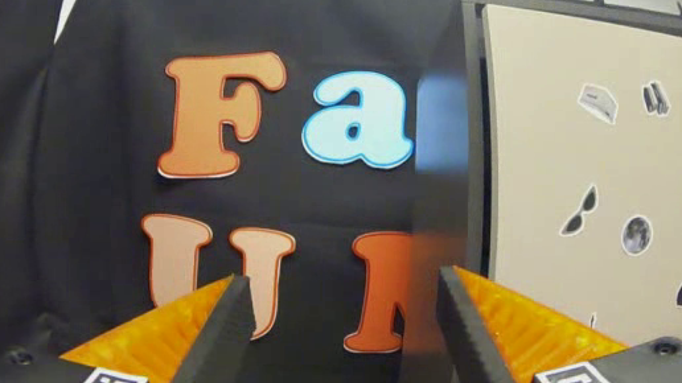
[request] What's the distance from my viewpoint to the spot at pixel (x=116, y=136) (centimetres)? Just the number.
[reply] 83.7
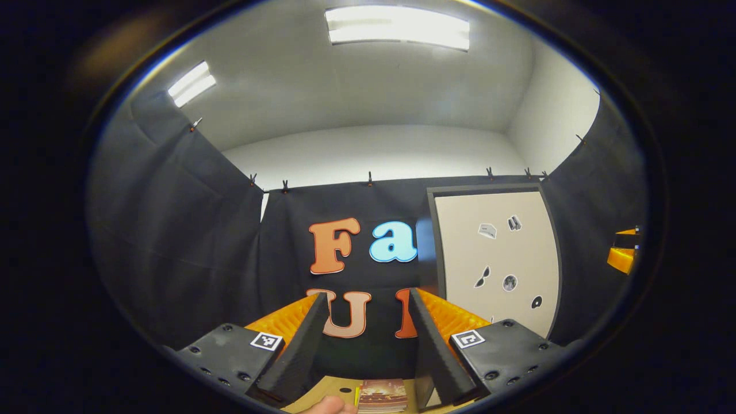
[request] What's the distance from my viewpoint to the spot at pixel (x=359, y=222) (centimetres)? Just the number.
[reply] 92.9
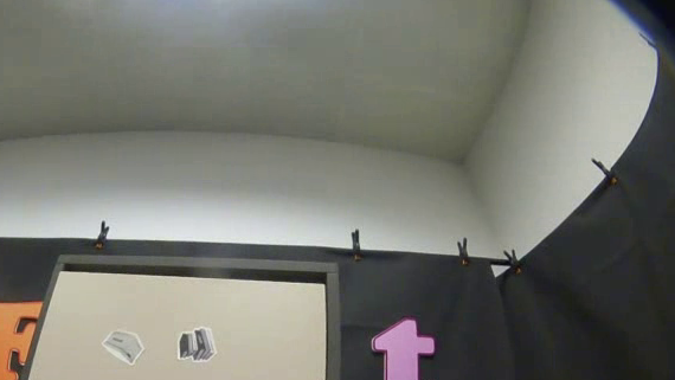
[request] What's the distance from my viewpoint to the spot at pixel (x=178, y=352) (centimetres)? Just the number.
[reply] 37.6
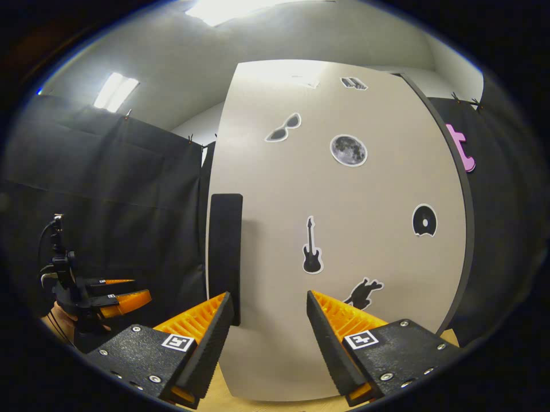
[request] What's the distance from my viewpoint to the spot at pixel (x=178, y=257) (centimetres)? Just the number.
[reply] 103.7
